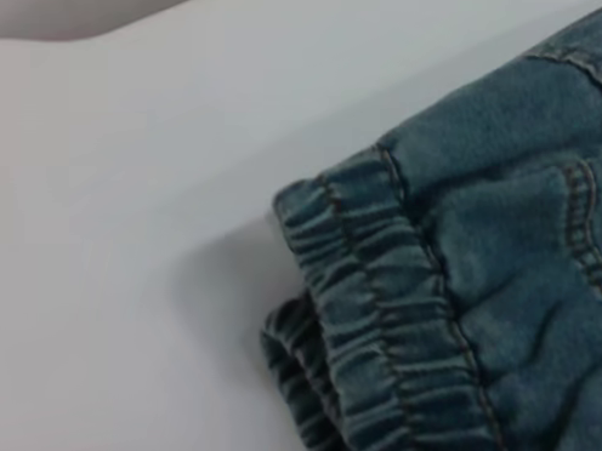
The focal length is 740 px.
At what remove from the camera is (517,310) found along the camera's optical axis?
0.22 meters

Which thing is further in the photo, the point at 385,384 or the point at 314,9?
the point at 314,9

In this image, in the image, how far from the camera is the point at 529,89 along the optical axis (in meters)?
0.24

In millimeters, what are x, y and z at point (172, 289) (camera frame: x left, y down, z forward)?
(44, 22, 256)

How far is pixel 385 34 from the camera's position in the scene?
0.967ft

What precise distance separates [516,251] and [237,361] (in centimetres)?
9.6

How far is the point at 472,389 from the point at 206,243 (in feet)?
0.34

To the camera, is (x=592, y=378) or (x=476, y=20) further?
(x=476, y=20)

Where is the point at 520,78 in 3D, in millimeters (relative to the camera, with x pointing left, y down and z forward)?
(-71, -48, 243)

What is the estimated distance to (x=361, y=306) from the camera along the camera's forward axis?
0.22 meters

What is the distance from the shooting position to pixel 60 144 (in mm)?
282

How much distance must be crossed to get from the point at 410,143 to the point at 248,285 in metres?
0.07

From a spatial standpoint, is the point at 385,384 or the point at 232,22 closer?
the point at 385,384

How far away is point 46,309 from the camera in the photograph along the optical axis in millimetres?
255

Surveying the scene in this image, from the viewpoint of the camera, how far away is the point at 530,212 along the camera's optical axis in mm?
231

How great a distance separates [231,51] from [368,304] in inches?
5.09

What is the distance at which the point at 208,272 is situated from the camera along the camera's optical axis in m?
0.26

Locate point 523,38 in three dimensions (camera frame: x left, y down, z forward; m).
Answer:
(-0.087, -0.073, 0.291)

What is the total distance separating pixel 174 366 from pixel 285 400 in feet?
0.13

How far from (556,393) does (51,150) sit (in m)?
0.20

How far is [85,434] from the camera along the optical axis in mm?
236
